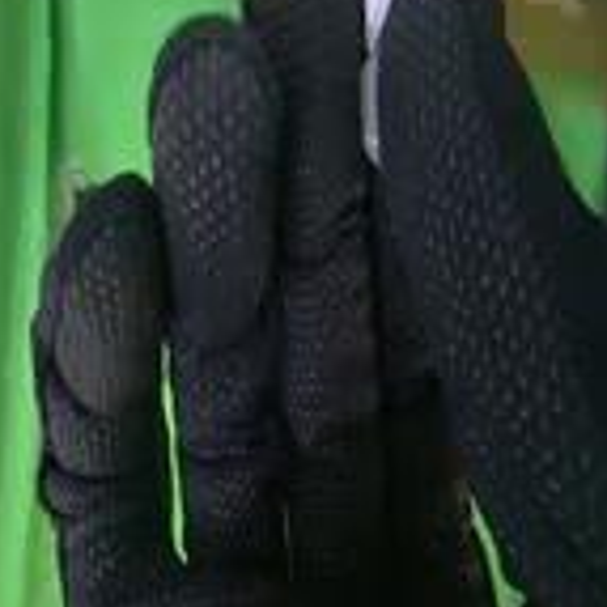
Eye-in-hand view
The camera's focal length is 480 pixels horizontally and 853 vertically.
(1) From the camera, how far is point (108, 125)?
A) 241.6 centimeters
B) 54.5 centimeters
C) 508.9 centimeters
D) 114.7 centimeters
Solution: D
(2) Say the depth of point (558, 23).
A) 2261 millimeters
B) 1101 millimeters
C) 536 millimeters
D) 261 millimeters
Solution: D
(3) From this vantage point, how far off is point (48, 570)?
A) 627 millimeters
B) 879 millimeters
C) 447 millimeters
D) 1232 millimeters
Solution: D
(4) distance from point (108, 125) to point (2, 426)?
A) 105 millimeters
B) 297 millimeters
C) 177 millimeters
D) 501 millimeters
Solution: D
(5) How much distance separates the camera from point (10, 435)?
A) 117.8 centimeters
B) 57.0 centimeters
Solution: A
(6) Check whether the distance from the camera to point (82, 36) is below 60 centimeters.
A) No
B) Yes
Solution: A
